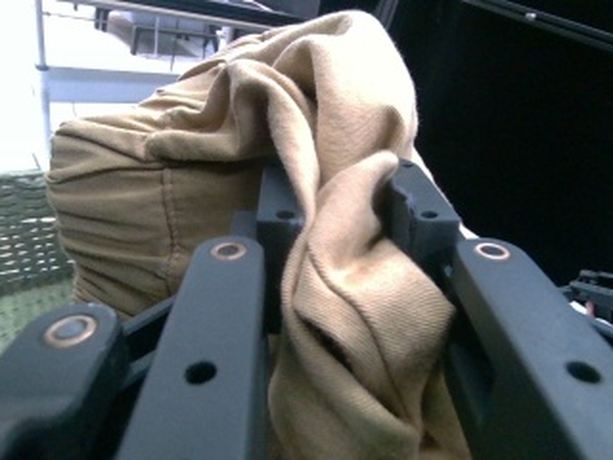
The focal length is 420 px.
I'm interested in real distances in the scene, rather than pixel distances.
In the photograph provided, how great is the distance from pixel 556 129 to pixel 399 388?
139.7cm

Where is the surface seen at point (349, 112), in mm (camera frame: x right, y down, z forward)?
(11, -29, 103)

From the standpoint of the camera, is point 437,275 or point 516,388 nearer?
point 516,388

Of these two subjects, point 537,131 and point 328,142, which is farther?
point 537,131

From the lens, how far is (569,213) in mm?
1239

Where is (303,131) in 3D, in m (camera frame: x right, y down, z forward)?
(-0.001, -0.024, 0.101)

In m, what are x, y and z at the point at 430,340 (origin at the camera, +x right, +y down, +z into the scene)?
(0.024, 0.021, 0.081)

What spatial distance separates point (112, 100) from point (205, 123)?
199.7 cm

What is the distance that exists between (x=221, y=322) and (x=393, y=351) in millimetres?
35

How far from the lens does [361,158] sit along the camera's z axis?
4.17 inches

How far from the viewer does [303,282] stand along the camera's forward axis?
0.082 metres

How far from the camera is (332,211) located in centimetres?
9.1

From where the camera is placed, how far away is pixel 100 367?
5.6cm

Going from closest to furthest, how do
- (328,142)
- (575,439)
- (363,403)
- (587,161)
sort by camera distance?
(575,439) < (363,403) < (328,142) < (587,161)

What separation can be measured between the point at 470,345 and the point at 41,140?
1.906 meters

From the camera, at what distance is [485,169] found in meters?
1.412

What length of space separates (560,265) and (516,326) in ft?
4.699

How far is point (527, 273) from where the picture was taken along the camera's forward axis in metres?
0.074

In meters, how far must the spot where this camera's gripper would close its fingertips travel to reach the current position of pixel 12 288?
0.381

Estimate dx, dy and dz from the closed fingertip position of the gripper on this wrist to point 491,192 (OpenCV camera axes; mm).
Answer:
(624, -123, 1301)

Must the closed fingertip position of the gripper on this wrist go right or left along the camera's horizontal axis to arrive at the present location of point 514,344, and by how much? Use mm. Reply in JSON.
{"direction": "right", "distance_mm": 25}

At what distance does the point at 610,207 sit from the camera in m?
1.162

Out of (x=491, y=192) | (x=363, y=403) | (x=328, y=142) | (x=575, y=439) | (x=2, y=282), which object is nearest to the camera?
(x=575, y=439)

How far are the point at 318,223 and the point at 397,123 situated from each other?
0.038 meters

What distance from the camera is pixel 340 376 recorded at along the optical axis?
7.9cm

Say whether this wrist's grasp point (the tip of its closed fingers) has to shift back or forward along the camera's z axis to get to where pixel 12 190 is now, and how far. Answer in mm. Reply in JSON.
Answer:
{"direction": "forward", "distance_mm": 229}

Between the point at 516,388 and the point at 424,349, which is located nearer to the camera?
the point at 516,388
